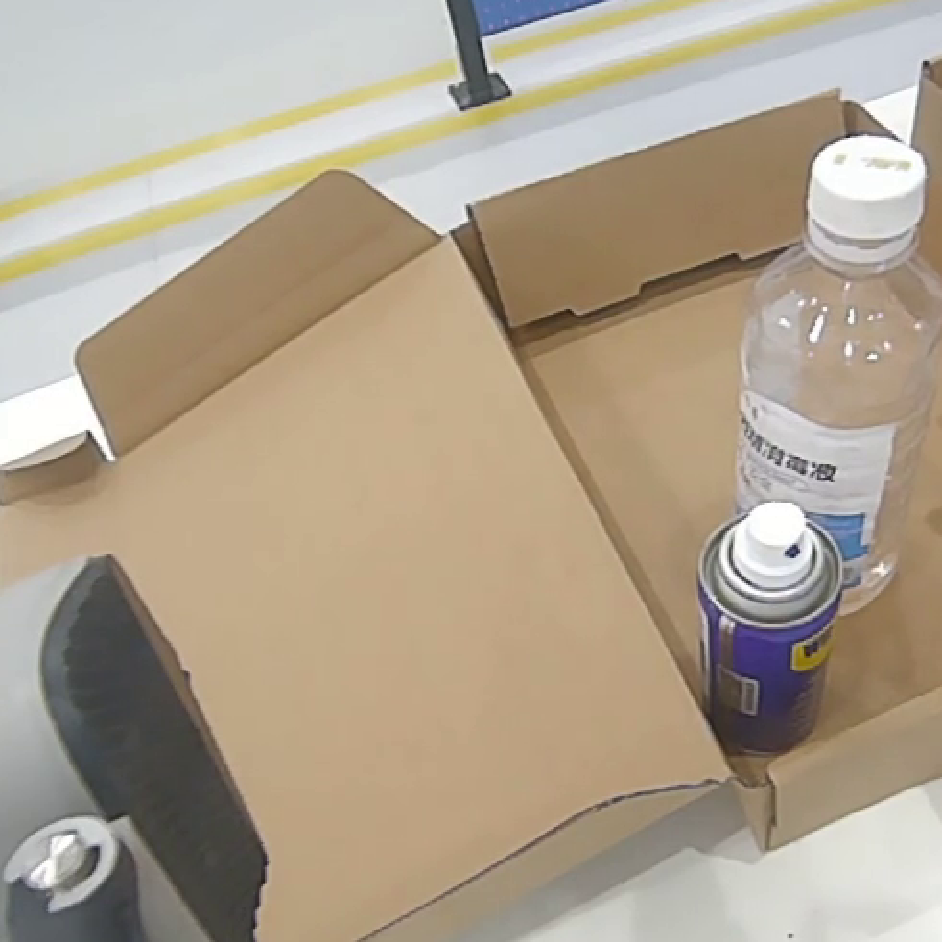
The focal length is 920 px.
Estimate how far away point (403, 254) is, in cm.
44.1
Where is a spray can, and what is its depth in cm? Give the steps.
Location: (766, 649)
Edge pixels: (701, 630), (833, 630)
Span in pixels = 833 − 701 = 132 px
Physical span ≈ 4.0 cm
Depth = focal length × physical span / span in pixels = 920 × 4.0 / 132 = 27.9 cm
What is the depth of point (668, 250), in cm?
47.8
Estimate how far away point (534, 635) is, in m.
0.318
